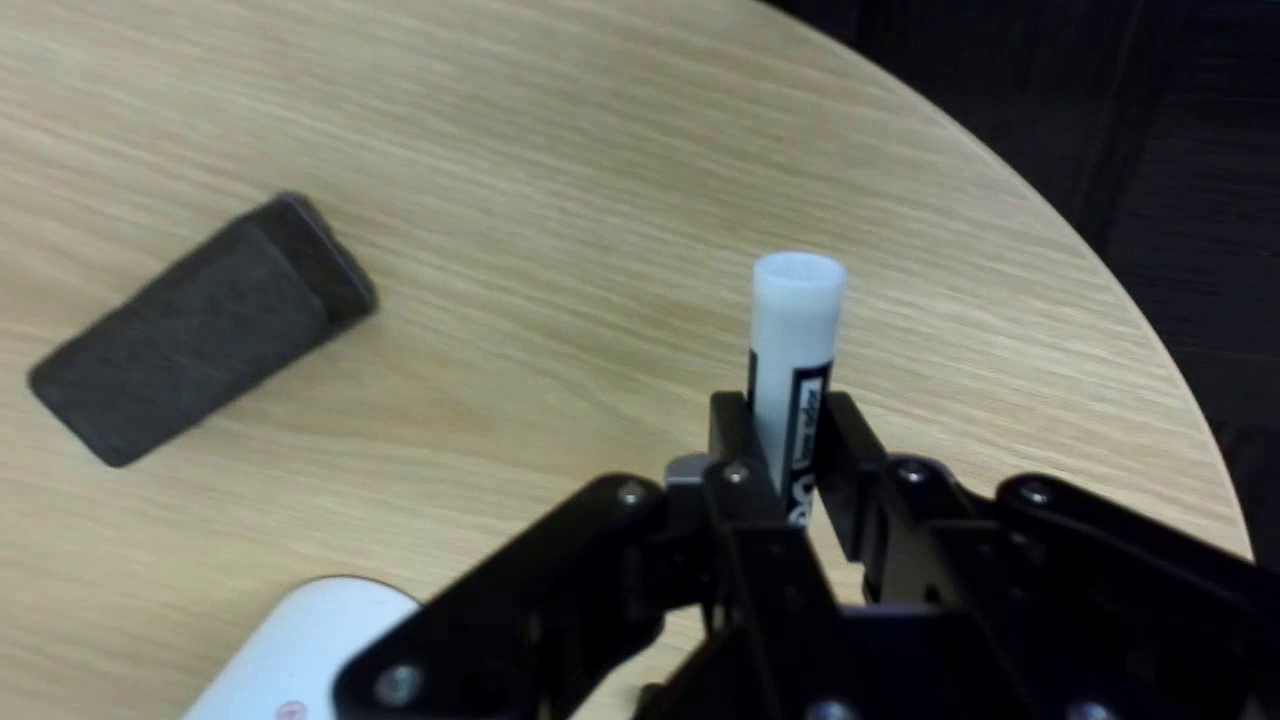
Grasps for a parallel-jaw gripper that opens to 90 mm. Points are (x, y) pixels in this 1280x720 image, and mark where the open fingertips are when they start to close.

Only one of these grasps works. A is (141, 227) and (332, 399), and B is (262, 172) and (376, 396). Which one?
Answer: A

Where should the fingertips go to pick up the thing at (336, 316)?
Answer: [[152, 250], [281, 404]]

